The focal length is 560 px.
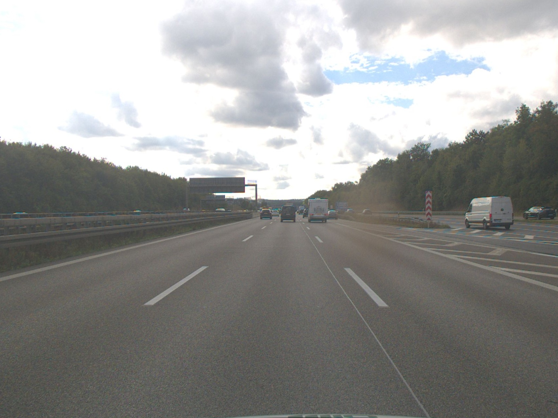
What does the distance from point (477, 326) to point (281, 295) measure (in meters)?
3.74

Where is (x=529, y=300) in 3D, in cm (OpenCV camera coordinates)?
(432, 150, 953)

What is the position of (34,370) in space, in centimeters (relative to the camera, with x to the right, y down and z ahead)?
(-232, 147, 547)

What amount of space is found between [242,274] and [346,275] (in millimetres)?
2414

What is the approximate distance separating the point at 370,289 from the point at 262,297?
2.21 meters

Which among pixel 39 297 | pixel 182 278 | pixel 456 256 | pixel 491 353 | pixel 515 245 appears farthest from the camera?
pixel 515 245

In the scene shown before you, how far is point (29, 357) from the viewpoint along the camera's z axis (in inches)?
231

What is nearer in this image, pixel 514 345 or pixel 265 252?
pixel 514 345

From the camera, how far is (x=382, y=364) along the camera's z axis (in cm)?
553

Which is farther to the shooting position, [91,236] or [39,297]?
[91,236]

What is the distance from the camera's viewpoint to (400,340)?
6.57 meters

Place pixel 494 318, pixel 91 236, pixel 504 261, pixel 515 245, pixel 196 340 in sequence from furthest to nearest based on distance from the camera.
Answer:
pixel 515 245
pixel 91 236
pixel 504 261
pixel 494 318
pixel 196 340

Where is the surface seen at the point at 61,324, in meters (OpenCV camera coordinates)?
(-2.87, 1.46, 7.59)

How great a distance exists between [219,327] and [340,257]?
10.7 m

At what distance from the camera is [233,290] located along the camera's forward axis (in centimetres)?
1064

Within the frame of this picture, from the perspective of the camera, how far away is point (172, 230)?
112 feet

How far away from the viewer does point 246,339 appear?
6.71 meters

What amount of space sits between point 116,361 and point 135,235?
22542 millimetres

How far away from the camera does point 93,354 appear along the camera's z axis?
19.9ft

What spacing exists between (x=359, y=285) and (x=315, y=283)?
888 millimetres

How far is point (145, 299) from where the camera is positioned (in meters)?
9.59

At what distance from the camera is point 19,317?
26.5 ft

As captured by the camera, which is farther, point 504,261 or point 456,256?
point 456,256
